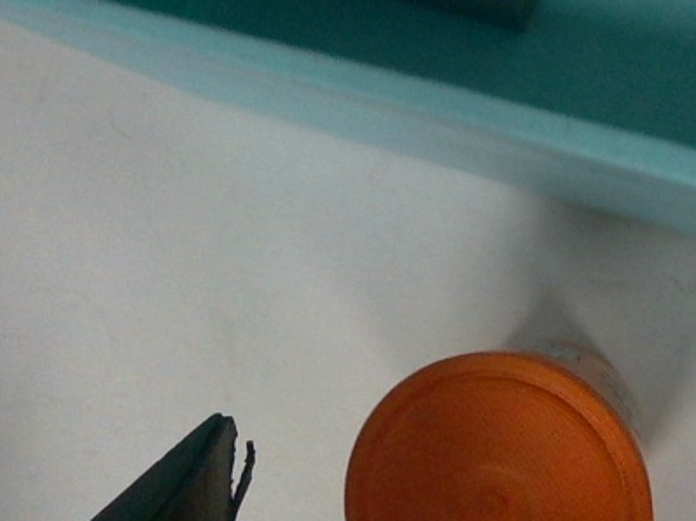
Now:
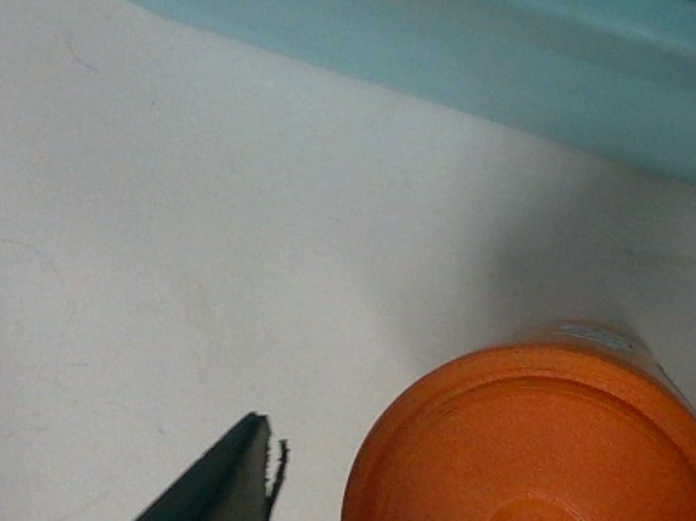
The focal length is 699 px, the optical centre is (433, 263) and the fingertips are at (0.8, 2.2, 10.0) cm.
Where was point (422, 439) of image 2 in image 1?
[405, 424]
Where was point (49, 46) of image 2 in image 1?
[95, 121]
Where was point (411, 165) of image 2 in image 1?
[403, 213]
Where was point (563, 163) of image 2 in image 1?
[532, 208]
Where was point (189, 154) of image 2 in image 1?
[215, 210]
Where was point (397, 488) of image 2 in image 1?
[386, 461]
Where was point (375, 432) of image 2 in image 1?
[367, 419]
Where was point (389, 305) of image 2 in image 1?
[384, 328]
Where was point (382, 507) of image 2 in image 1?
[374, 476]
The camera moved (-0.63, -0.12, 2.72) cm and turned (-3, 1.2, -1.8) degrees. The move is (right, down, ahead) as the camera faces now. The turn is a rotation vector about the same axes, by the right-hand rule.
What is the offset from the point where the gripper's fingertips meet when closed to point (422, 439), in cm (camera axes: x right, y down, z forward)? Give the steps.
Match in image 1: (405, 424)
Lens distortion: small
Without the rotation = (405, 424) rotated by (3, -1.2, 1.8) degrees = (386, 385)
Parallax in y = 385 - 439 = -54 px
Pixels from centre = 385 - 263 = 122 px
Depth = (focal length * move down - pixels from centre * move ahead) / parallax = (699 * (-0.12) - 122 * 2.72) / (-54) = (-83.88 - 331.84) / (-54) = -415.72 / (-54) = 7.7 cm
Right of the camera = (x - centre x) * depth / focal length = (422 - 433) * 7.7 / 699 = -0.1 cm
Down from the camera = (y - centre y) * depth / focal length = (439 - 263) * 7.7 / 699 = 1.9 cm
From the fingertips = (right, down, depth) - fingertips = (-0.1, 1.9, 7.7) - (0.8, 2.2, 10.0) = (-0.9, -0.3, -2.3) cm
Between the fingers? maybe
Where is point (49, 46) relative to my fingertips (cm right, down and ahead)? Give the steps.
Match in image 1: (95, 121)
Lens distortion: small
Without the rotation = (95, 121) rotated by (3, -1.2, 1.8) degrees = (78, 70)
Parallax in x = 78 - 49 = 29 px
Pixels from centre = 78 - 433 = -355 px
Depth = (focal length * move right - pixels from centre * move ahead) / parallax = (699 * (-0.63) - (-355) * 2.72) / 29 = (-440.37 - (-965.6)) / 29 = 525.23 / 29 = 18.1 cm
Right of the camera ~ -10.1 cm
Down from the camera ~ -5.7 cm
From the fingertips = (right, down, depth) - fingertips = (-10.1, -5.7, 18.1) - (0.8, 2.2, 10.0) = (-10.9, -7.9, 8.1) cm
Between the fingers? no
